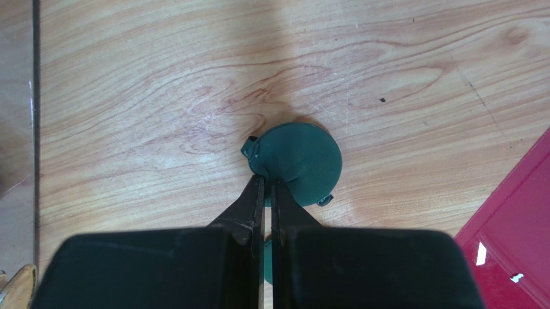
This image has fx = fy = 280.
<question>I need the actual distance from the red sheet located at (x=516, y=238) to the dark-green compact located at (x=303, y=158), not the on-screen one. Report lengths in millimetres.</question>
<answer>156 millimetres</answer>
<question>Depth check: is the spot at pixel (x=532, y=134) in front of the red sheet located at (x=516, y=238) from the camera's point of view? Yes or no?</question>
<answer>yes</answer>
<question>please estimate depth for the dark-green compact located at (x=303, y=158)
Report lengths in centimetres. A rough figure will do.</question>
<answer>14 centimetres</answer>
